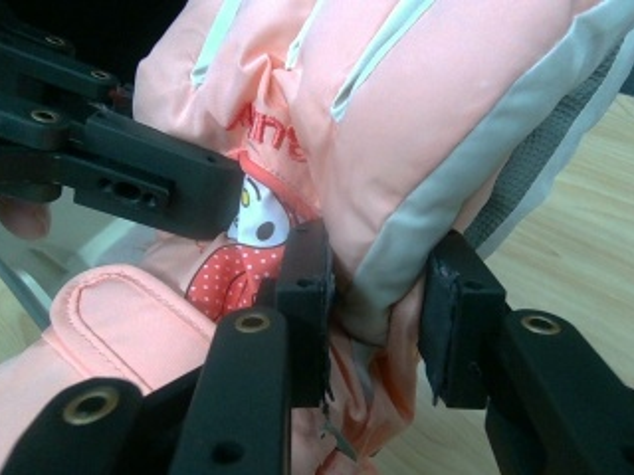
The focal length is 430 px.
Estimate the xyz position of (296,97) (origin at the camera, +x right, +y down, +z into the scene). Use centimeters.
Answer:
(-0.4, -2.8, 8.6)

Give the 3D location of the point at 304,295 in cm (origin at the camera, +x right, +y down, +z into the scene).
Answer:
(-0.2, 0.9, 6.6)

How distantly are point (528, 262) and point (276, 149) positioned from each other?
260mm

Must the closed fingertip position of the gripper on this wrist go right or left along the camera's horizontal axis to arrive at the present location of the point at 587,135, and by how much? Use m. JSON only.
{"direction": "right", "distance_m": 0.217}

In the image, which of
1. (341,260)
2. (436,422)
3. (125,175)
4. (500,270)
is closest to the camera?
(341,260)

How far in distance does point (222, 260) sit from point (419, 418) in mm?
205

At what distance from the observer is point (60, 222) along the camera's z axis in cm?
36.7

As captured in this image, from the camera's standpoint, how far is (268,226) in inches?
3.73

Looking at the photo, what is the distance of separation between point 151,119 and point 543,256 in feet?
0.921

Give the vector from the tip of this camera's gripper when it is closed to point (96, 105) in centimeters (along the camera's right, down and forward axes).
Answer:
(-7.6, -4.5, 1.4)

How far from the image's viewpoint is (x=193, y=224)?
0.100 meters

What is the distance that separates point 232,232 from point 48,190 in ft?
0.144

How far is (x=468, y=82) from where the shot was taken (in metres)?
0.060

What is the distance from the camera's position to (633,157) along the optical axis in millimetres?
333

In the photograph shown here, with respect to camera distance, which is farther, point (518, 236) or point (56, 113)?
point (518, 236)

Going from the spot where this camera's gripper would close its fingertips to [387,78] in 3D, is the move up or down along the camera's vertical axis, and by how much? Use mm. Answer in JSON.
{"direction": "up", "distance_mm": 32}

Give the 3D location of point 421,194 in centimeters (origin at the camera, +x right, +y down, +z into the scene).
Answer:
(1.7, -0.7, 6.9)

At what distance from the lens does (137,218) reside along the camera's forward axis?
0.102 metres

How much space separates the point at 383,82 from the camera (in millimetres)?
68

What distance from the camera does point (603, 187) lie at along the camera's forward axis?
0.323 m

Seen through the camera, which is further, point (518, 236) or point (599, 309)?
point (518, 236)

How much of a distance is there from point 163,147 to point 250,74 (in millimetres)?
27

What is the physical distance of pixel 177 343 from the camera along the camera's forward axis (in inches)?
3.13

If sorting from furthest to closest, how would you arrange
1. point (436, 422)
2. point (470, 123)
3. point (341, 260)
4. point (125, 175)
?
point (436, 422)
point (125, 175)
point (341, 260)
point (470, 123)

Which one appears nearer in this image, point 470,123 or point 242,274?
point 470,123

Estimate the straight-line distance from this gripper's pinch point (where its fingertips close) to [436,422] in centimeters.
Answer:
18.2

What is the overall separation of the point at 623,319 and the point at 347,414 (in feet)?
0.826
